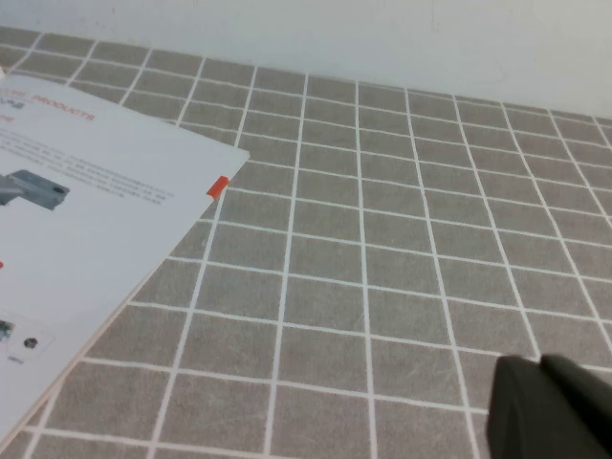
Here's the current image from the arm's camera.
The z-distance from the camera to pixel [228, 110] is 0.480 m.
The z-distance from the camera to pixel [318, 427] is 0.268 m.
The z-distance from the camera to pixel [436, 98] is 0.561 m.
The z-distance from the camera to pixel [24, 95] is 0.443 m.
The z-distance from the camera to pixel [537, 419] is 0.090 m.
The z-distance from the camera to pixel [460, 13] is 0.521 m.
